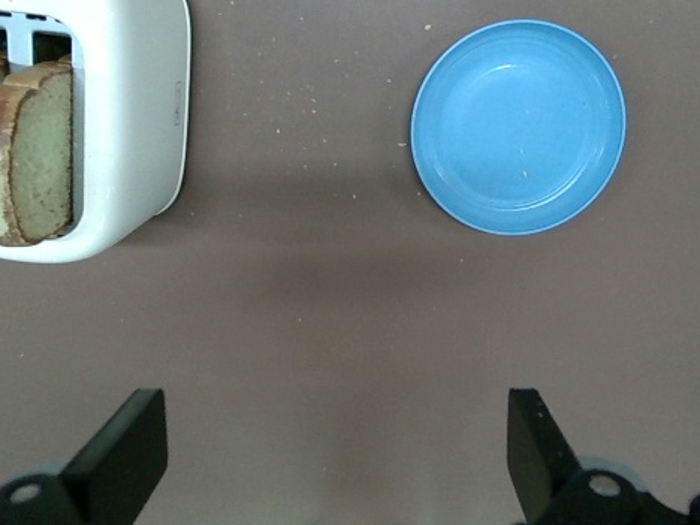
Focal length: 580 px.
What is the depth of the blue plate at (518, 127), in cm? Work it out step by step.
True size ≈ 19.9 cm
Edge pixels: (517, 20), (517, 235)
Size in the image = 235 - 20 = 215 px
Distance from the camera = focal length * true size / size in the image = 580 * 19.9 / 215 = 53.7 cm
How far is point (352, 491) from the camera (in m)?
0.637
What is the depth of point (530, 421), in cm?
13.0
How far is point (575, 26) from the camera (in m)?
0.533
